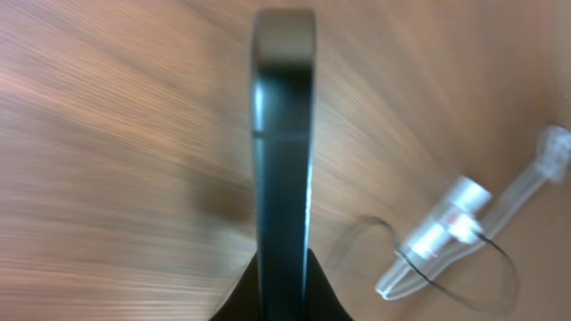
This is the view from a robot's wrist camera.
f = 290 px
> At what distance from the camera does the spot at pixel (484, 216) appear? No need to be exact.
76cm.
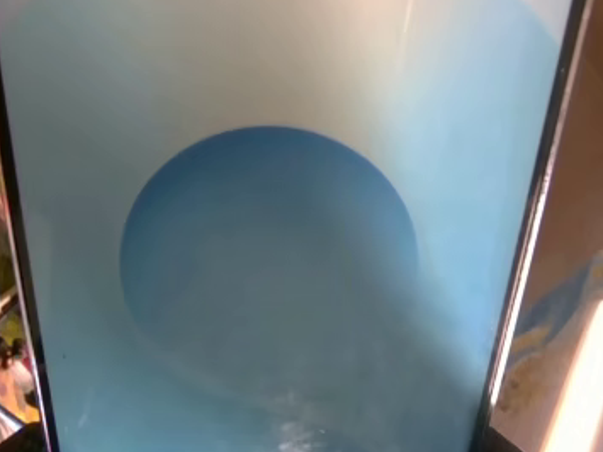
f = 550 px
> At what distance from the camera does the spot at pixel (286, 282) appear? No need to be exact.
8cm.
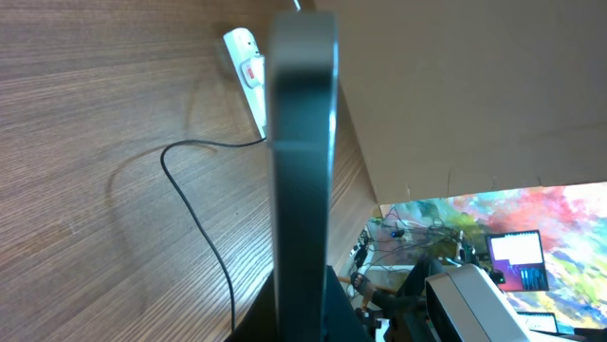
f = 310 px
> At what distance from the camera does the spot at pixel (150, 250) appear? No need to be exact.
38cm.
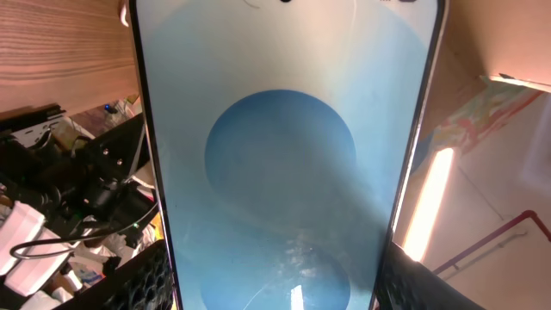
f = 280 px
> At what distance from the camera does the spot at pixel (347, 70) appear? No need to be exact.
7cm.
